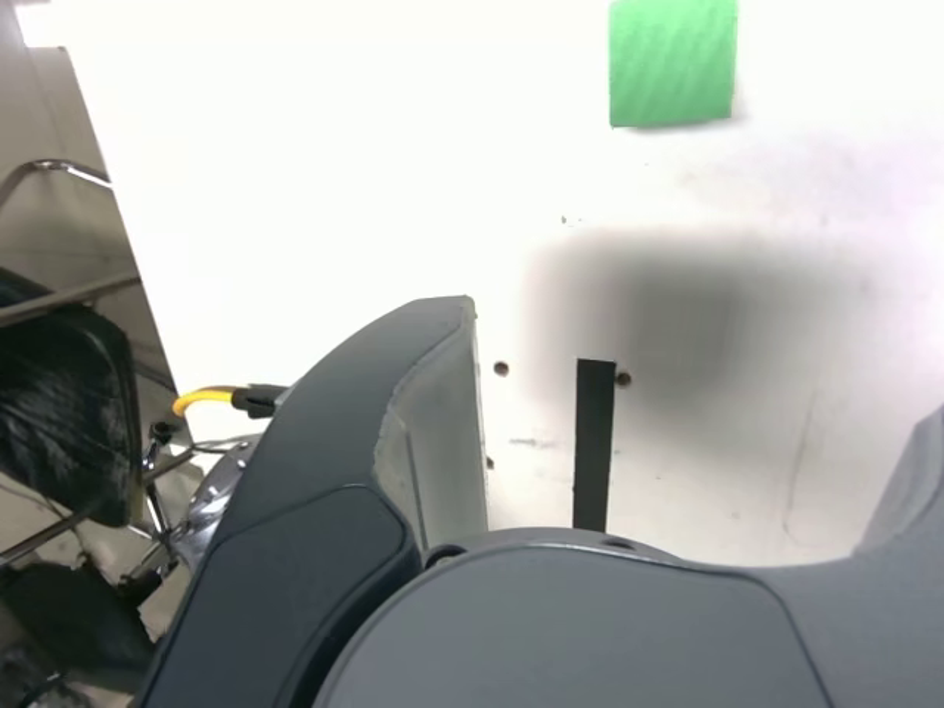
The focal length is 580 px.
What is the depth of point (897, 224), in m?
0.227
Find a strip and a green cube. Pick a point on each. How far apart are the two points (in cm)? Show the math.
Strip: pixel (595, 441), depth ≈ 31.7 cm
Green cube: pixel (671, 59), depth ≈ 19.1 cm
Difference across the image ≈ 14.6 cm
Depth difference = 31.7 - 19.1 = 12.6 cm
Distance = sqrt(difference across the image^2 + depth difference^2) = sqrt(14.6^2 + 12.6^2) = 19.3 cm
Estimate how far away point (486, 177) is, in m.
0.268
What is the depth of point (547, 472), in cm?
33.7
